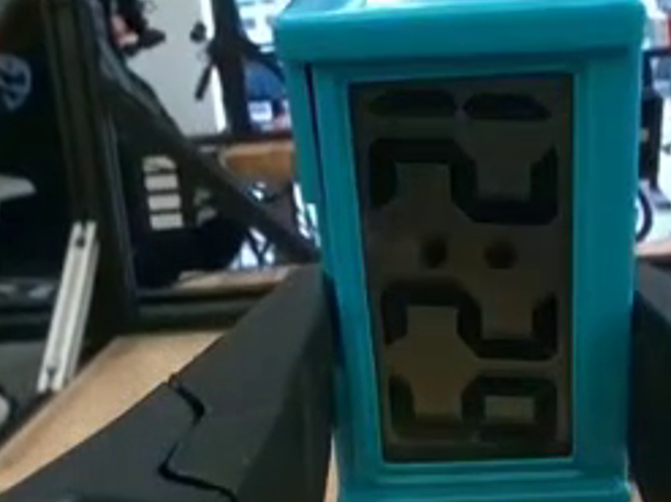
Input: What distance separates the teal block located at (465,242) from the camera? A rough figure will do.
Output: About 9 cm.
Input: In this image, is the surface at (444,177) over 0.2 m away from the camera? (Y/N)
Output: N.
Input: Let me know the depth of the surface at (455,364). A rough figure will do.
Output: About 10 cm.
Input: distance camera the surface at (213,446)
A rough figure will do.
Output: About 7 cm.
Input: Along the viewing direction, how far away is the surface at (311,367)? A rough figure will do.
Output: About 8 cm.
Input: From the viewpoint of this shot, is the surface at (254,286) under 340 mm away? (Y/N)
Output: N.
